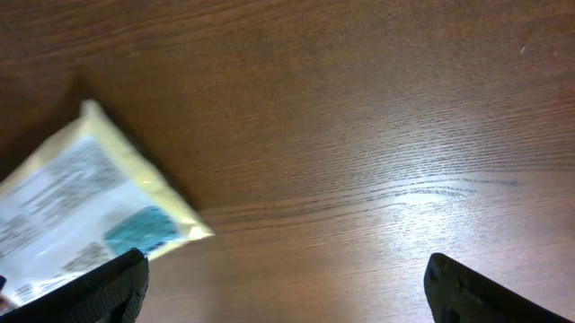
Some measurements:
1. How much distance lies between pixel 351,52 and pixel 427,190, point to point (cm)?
The distance is about 13.7 cm.
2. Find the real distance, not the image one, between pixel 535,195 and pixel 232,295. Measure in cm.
Just about 30.3 cm.
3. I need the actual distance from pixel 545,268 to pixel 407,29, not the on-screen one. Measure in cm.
Approximately 28.3 cm.
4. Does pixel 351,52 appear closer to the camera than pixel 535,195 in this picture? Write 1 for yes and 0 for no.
1
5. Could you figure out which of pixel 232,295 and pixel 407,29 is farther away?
Pixel 232,295, it's more distant.
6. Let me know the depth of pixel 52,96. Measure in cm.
It's about 21.8 cm away.
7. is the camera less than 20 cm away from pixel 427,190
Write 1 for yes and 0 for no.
0
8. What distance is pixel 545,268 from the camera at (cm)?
Roughly 29.1 cm.
